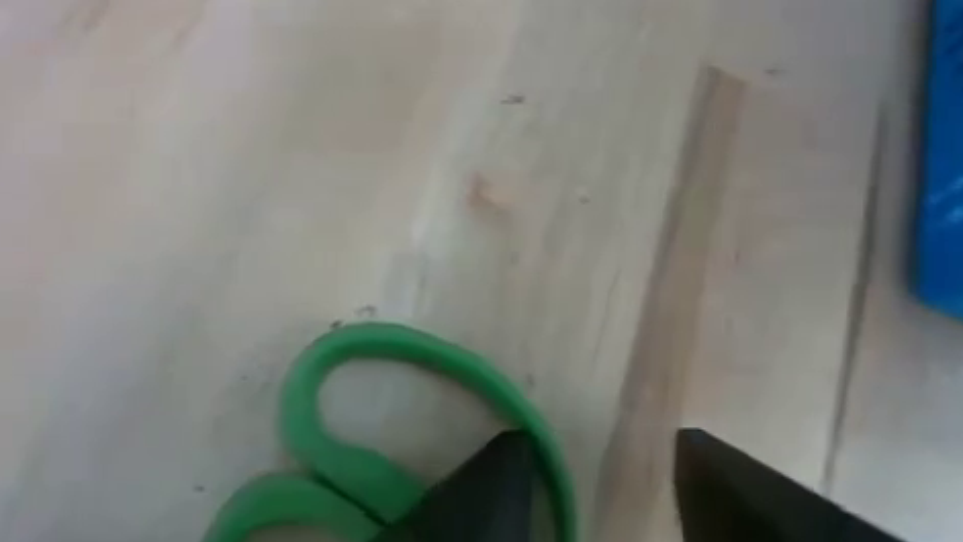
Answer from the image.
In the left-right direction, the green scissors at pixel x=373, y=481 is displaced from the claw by 4 cm to the left.
